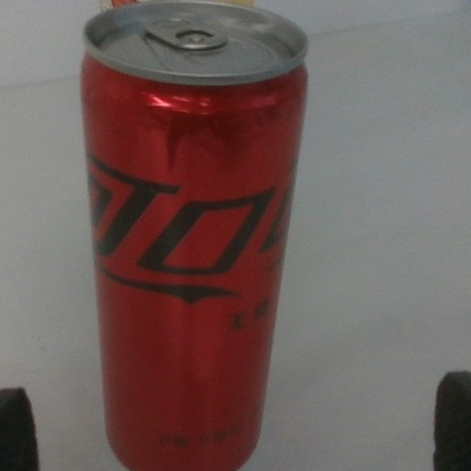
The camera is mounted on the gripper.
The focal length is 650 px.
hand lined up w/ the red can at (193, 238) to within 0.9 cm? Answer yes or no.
no
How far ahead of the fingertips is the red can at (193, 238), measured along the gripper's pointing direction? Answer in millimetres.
Looks like 49 mm.
